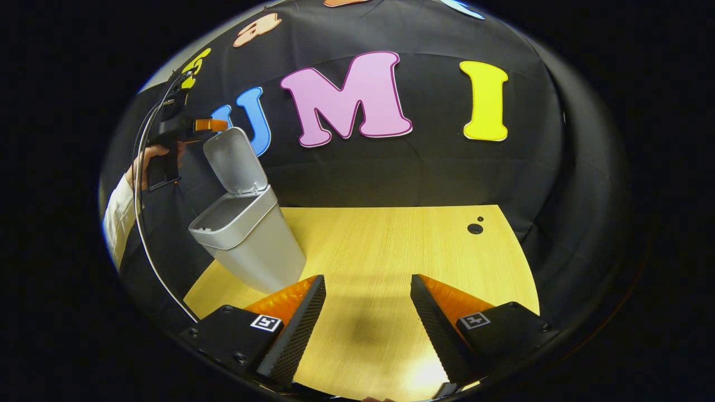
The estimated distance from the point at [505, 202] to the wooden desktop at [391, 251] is 48.9 cm.
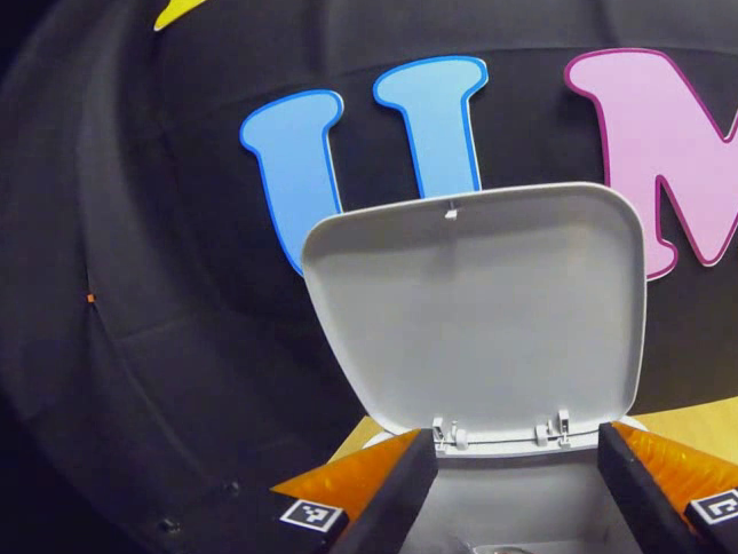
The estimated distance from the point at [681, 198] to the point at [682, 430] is 44.1 cm.
